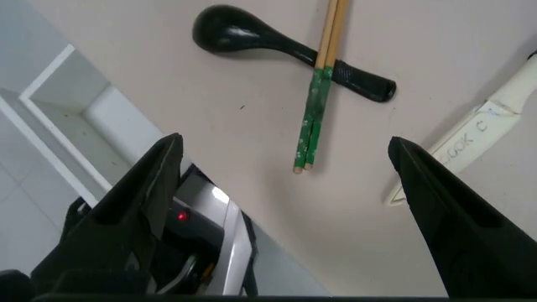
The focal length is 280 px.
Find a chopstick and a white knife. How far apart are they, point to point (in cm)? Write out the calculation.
Chopstick: pixel (312, 101), depth ≈ 21.1 cm
White knife: pixel (492, 117), depth ≈ 22.9 cm
Gap across the image ≈ 15.4 cm
Depth gap = 22.9 − 21.1 = 1.8 cm
Total distance = √(gap across the image² + depth gap²) = √(15.4² + 1.8²) = 15.5 cm
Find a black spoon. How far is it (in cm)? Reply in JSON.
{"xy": [230, 30], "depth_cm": 22.2}
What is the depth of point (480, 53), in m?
0.24
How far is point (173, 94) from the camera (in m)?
0.24
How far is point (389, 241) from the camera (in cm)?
21.5
